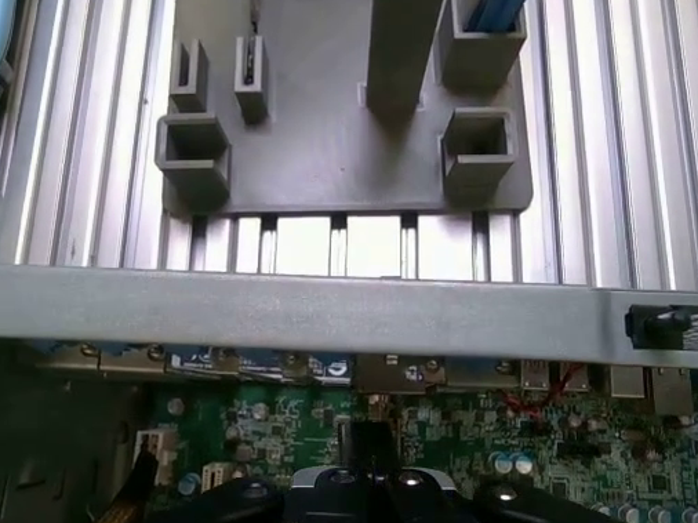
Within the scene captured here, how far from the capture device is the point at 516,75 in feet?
1.073

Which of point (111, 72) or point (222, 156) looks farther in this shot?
point (111, 72)

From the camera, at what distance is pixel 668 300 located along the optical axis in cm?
12.2

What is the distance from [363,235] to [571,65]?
0.166m

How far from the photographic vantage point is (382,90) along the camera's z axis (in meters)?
0.297

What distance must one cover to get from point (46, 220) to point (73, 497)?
0.169m

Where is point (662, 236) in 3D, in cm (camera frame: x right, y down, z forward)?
(17.3, -1.4, 30.7)

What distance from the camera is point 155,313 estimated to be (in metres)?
0.118

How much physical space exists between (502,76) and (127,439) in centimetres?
27.6

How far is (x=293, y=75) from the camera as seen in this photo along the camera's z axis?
0.322m

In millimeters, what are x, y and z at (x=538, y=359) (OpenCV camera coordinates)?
(41, 21, 118)

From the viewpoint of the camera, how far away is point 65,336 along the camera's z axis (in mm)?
116

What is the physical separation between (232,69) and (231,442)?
21.1cm

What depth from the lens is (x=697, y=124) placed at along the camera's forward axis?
32.5 cm

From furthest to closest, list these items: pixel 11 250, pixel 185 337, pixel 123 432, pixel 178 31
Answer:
pixel 178 31
pixel 11 250
pixel 123 432
pixel 185 337

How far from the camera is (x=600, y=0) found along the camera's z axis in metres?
0.347

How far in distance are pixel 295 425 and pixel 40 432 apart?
0.116 m

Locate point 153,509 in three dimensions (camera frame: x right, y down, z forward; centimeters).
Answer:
(-9.2, 11.7, 24.6)

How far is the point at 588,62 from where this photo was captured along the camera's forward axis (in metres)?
0.335

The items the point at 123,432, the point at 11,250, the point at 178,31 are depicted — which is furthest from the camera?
the point at 178,31

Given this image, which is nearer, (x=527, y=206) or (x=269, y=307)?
(x=269, y=307)

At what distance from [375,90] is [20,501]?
0.810 feet

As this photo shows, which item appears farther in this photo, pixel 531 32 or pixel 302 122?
pixel 531 32
